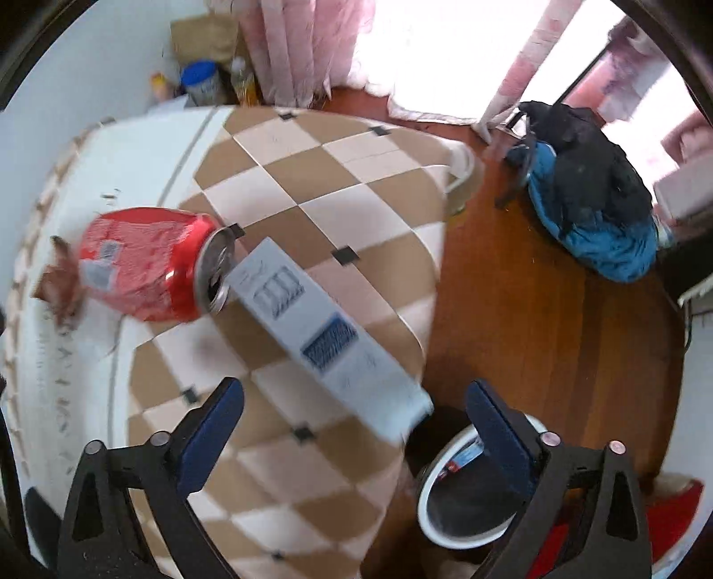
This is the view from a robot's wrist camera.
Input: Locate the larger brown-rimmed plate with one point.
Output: I can't answer that: there isn't a larger brown-rimmed plate in the photo.
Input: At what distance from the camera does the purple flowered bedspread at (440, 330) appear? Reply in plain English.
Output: I don't see a purple flowered bedspread.
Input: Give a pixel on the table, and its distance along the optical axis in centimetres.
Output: (357, 187), 18.6 centimeters
